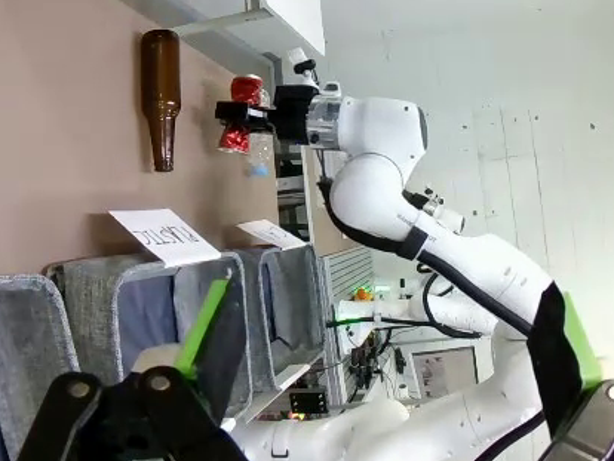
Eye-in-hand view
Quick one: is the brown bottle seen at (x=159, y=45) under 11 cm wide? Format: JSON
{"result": true}
